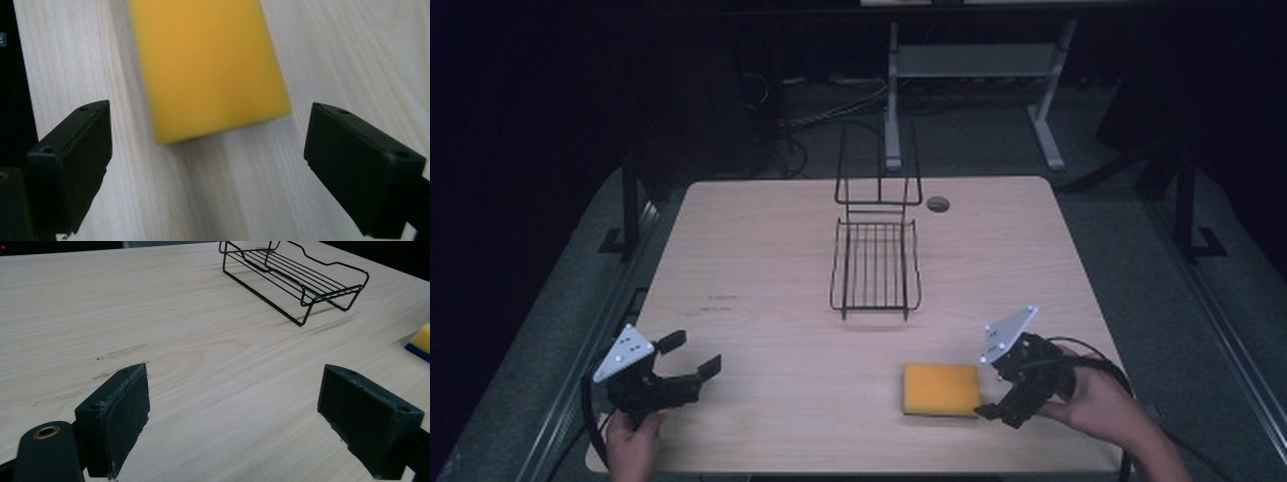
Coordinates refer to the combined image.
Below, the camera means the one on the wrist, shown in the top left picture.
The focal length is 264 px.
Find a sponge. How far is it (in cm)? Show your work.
Pixel: (201, 41)
Edges: (137, 48), (266, 22)
Size in the image = √((266 - 137)² + (48 - 22)²) = 132 px
Physical size ≈ 7.0 cm
Depth = focal length · physical size / size in the image = 264 · 7.0 / 132 = 14.0 cm
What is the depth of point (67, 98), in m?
0.162
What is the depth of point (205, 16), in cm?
13.4
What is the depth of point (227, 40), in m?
0.133
